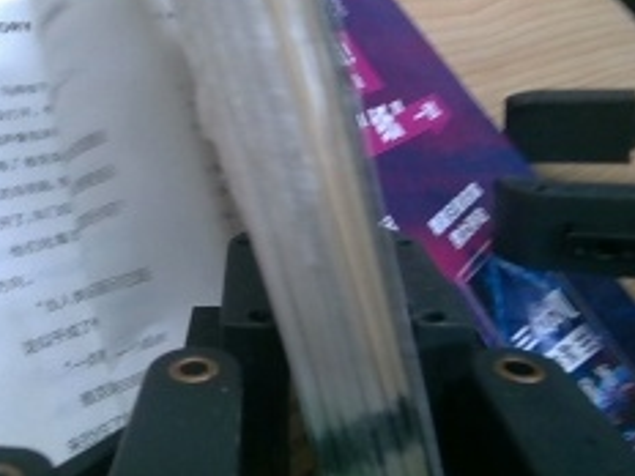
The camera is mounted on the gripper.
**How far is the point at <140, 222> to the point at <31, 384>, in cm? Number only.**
3.8

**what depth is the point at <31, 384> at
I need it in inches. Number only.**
4.2

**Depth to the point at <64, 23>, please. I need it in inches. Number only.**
5.2

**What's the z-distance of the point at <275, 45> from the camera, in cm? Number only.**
6.6

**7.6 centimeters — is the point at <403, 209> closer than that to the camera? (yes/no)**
No.

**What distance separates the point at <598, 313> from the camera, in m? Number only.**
0.177

